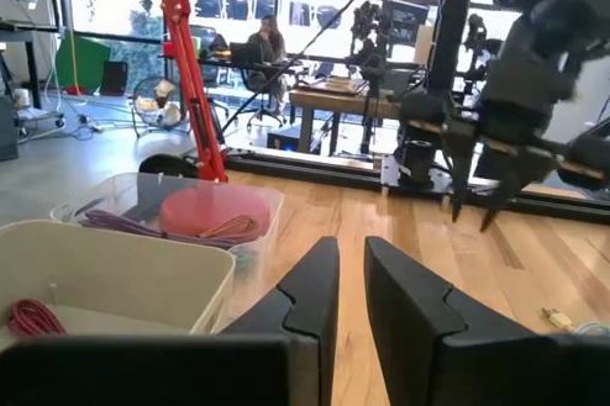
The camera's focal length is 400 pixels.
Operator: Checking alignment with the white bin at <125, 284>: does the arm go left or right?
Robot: left
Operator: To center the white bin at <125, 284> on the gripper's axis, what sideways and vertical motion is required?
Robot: 6.8 in to the left, 5.4 in down
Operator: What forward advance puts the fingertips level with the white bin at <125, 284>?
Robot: 7.5 in
